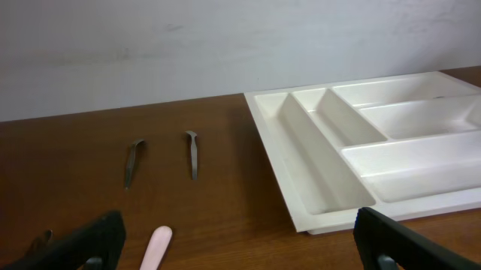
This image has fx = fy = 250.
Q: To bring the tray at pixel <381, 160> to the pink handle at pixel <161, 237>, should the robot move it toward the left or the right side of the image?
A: Left.
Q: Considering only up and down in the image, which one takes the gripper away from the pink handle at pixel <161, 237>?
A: Up.
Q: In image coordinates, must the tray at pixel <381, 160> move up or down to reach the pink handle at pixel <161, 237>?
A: Down.
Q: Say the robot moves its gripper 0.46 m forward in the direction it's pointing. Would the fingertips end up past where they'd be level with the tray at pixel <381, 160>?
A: Yes.
